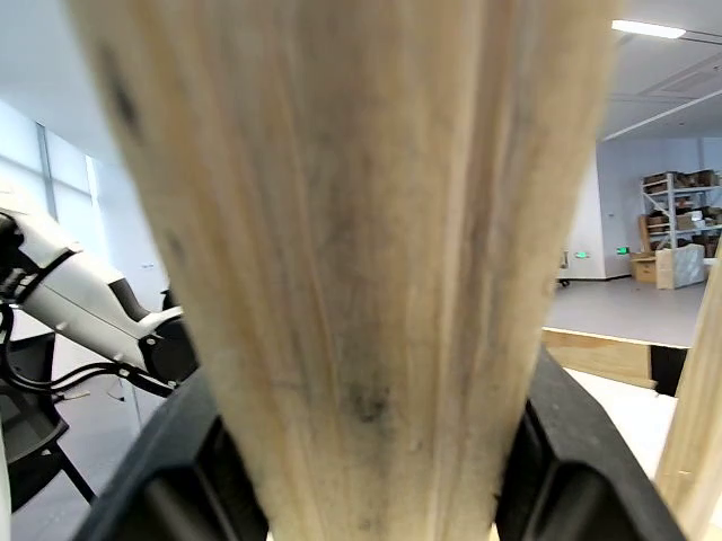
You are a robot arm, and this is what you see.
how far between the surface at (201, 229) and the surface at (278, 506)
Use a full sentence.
The distance from the surface at (201, 229) to the surface at (278, 506) is 53 millimeters.

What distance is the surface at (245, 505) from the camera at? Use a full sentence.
The distance from the camera to the surface at (245, 505) is 62 millimeters.

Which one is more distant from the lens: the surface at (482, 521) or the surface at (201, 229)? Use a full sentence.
Comparing how far the surface at (482, 521) and the surface at (201, 229) are from the camera, the farther is the surface at (482, 521).

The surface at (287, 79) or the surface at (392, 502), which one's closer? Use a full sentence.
The nearer to the camera, of the surface at (392, 502) and the surface at (287, 79), is the surface at (287, 79).

